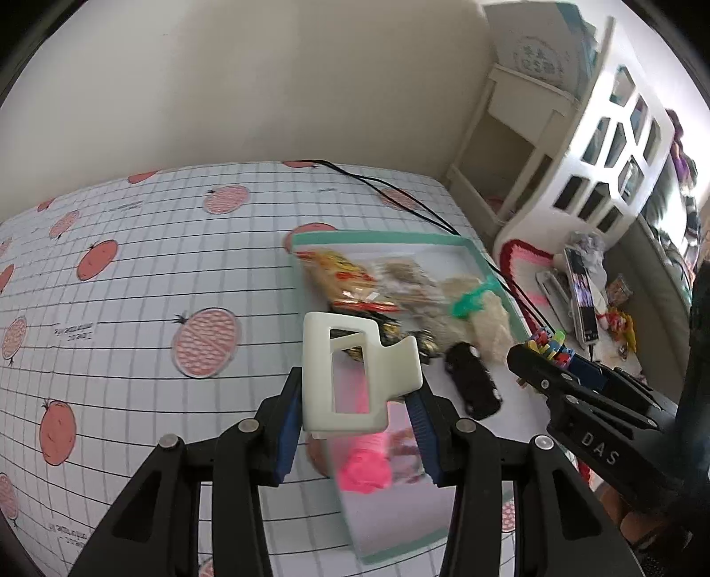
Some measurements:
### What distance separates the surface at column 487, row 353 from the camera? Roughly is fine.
9 in

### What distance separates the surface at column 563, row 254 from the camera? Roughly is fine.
13 in

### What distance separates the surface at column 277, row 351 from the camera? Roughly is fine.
9 in

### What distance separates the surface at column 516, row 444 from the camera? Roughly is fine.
3 in

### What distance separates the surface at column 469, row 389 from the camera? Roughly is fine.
9 in

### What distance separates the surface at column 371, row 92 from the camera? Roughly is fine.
15 in

